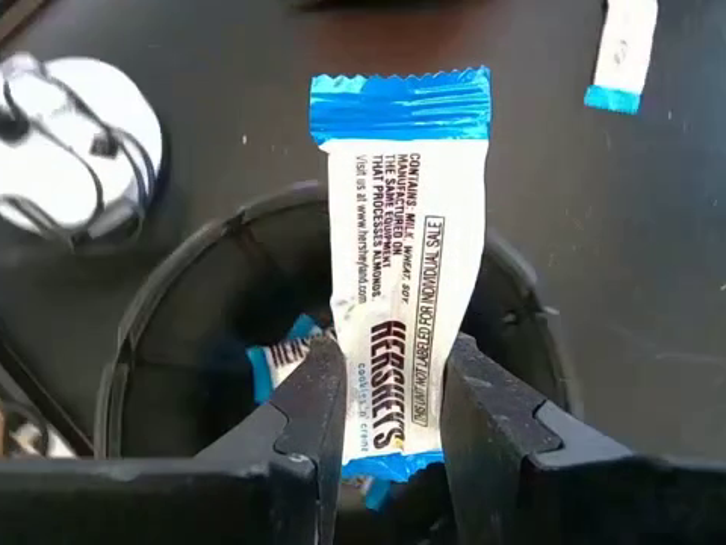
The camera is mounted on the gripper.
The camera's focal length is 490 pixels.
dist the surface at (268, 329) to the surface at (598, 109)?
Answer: 26.8 cm.
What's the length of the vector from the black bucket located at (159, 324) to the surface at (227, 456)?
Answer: 16.7 cm.
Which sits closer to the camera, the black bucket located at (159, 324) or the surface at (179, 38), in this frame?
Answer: The black bucket located at (159, 324).
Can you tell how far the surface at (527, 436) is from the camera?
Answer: 6.4 cm.
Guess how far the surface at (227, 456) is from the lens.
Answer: 5.7 cm.
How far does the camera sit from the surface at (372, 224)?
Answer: 8.9 cm.
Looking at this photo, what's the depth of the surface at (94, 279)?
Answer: 32.9 cm.
